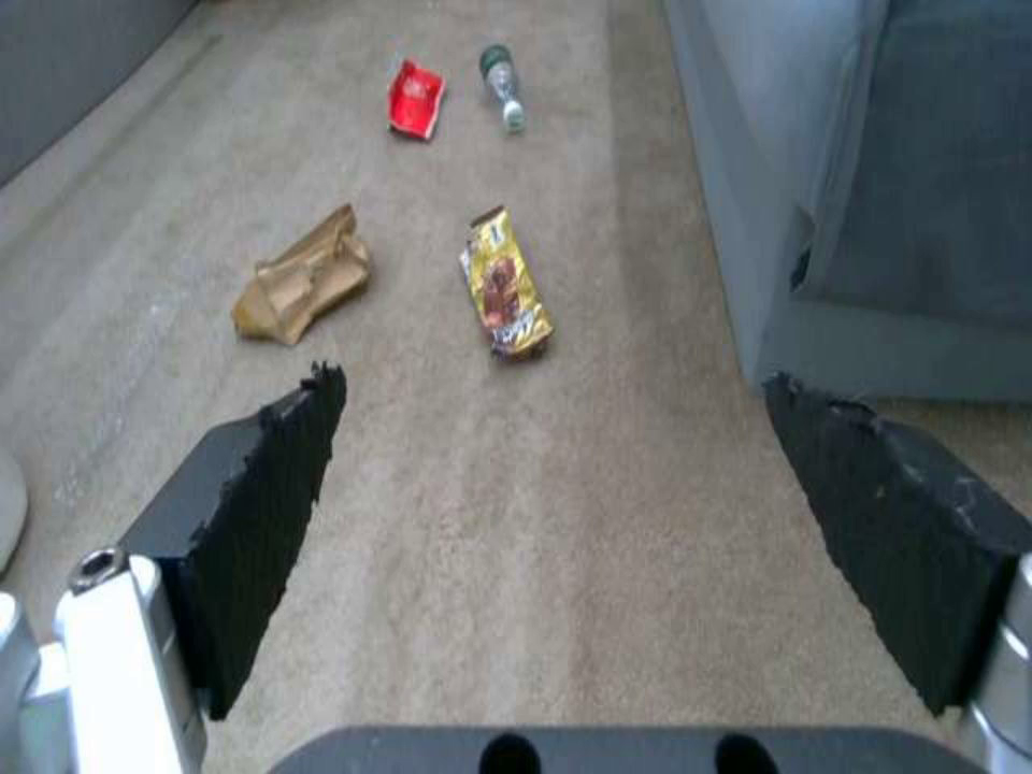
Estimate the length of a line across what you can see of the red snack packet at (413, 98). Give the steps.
Physical span ≈ 8.4 cm
Endpoints: (391, 91), (439, 107)
Span in pixels = √((439 - 391)² + (107 - 91)²) = 51 px
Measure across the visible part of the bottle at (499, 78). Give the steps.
Physical span ≈ 14.3 cm
Endpoints: (491, 45), (513, 132)
Span in pixels = √((513 - 491)² + (132 - 45)²) = 90 px
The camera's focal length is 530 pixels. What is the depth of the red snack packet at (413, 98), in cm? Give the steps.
Depth = focal length · physical span / span in pixels = 530 · 8.4 / 51 = 87.3 cm
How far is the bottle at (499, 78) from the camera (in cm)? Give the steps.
Depth = focal length · physical span / span in pixels = 530 · 14.3 / 90 = 84.2 cm
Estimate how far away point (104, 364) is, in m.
0.67
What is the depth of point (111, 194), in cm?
91.9
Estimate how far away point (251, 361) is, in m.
0.64
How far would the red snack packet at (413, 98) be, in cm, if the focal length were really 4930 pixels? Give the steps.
Depth = focal length · physical span / span in pixels = 4930 · 8.4 / 51 = 812.0 cm
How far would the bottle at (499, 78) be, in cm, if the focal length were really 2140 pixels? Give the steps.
Depth = focal length · physical span / span in pixels = 2140 · 14.3 / 90 = 340.0 cm
